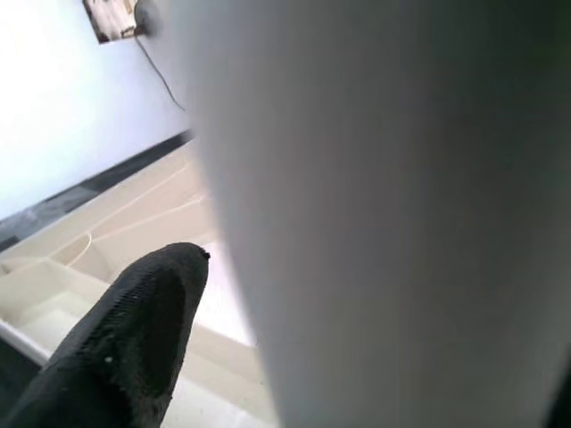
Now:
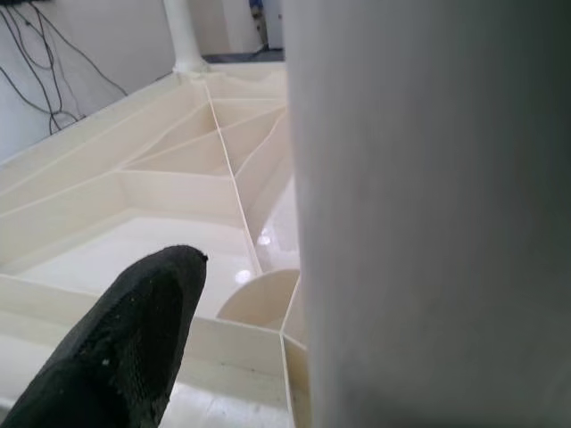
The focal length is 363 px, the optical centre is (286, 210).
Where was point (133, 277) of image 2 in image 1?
on the gripper
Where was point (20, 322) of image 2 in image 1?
hidden
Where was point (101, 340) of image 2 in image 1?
on the gripper
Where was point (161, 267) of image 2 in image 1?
on the gripper
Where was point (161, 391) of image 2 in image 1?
on the gripper
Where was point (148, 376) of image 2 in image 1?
on the gripper
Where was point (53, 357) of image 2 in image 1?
on the gripper
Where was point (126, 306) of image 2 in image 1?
on the gripper
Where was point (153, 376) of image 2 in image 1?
on the gripper
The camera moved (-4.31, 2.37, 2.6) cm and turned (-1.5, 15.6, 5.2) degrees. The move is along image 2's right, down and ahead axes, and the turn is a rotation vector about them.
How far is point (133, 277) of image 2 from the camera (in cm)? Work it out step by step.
Same point in image 1: it moves with the camera, so can't triangulate
Depth ≈ 7.5 cm
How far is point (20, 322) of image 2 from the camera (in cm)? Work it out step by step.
Same point in image 1: hidden, so can't triangulate
Depth ≈ 18.6 cm
